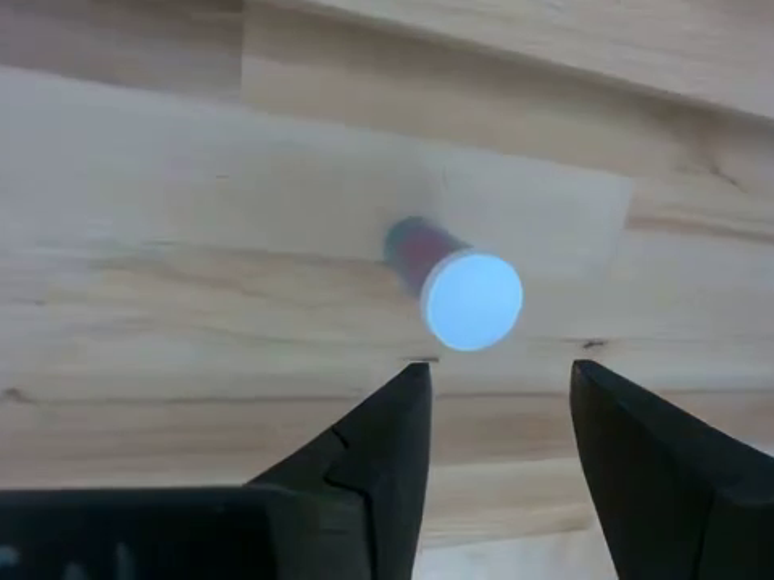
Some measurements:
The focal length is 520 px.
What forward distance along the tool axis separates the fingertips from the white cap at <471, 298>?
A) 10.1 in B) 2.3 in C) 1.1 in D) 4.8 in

C)

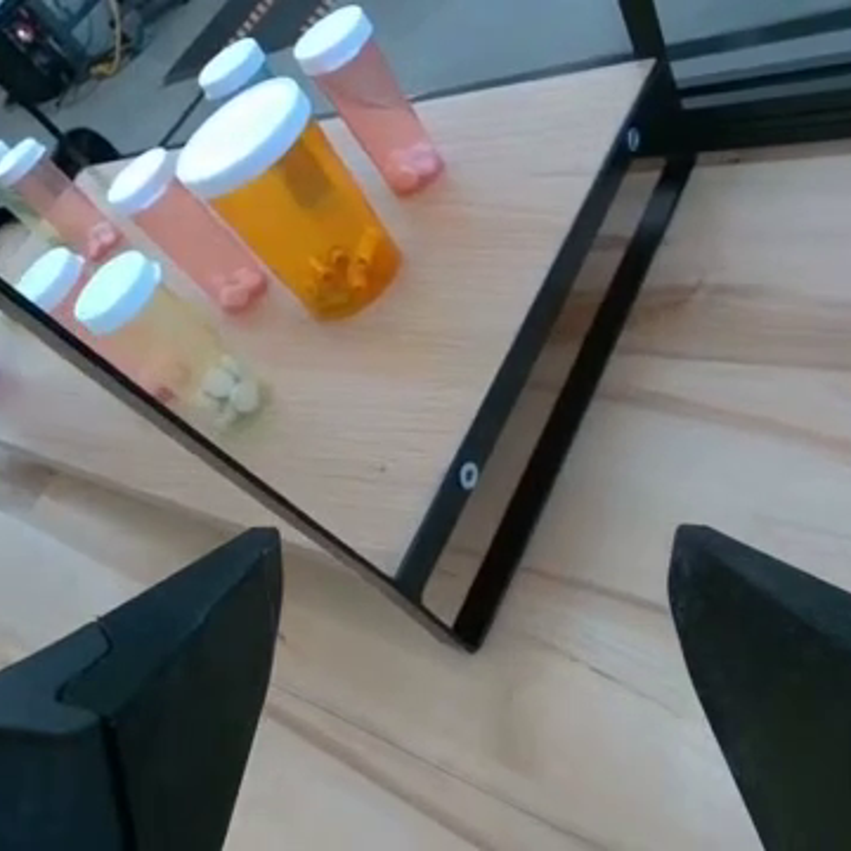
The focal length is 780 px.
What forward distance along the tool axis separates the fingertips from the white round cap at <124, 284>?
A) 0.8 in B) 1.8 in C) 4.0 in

C)

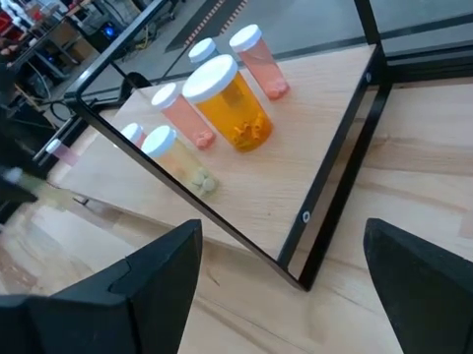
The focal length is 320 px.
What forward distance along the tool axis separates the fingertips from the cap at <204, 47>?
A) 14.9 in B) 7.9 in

B)

